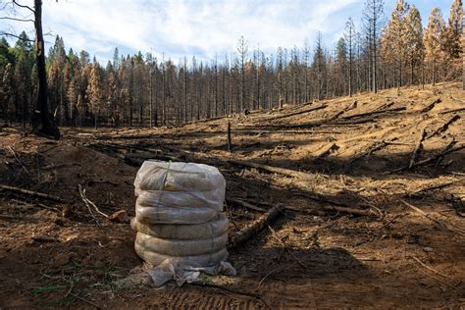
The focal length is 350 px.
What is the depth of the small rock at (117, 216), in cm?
632.0
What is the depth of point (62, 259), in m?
4.602
